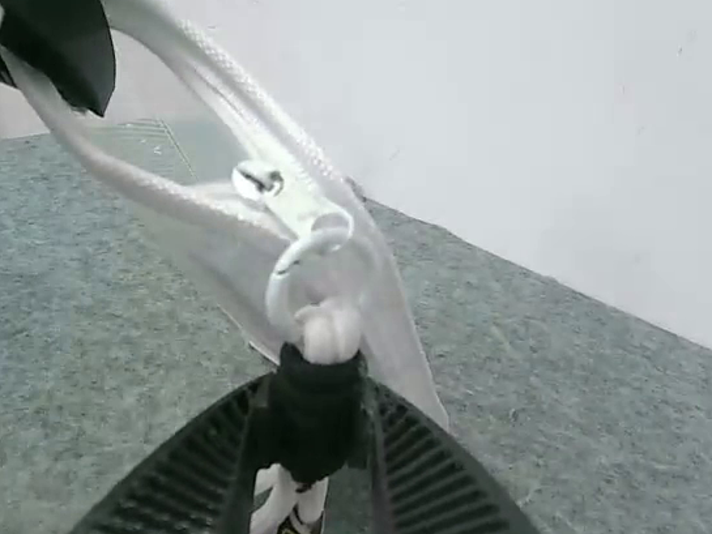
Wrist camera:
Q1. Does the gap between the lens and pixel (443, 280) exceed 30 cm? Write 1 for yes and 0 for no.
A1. 1

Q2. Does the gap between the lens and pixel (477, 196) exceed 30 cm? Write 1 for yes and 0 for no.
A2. 1

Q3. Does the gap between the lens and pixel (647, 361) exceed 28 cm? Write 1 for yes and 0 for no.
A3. 1

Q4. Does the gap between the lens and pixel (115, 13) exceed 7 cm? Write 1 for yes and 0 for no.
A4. 1

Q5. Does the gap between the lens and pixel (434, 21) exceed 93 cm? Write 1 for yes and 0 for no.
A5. 0

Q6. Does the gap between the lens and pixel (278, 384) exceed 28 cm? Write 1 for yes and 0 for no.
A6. 0

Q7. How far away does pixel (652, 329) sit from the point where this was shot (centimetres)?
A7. About 38.5 cm from the camera.

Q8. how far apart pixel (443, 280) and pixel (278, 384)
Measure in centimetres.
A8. ~28.9 cm

